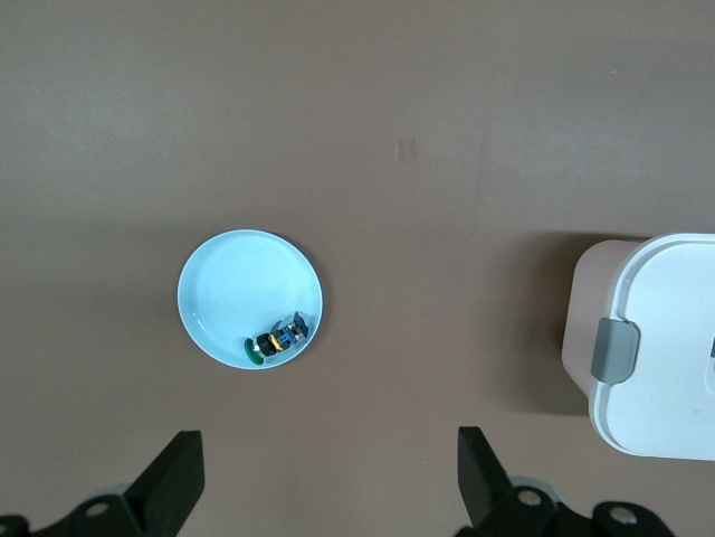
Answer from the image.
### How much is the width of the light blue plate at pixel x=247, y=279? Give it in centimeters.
18.8 cm

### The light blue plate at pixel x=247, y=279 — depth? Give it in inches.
22.4 in

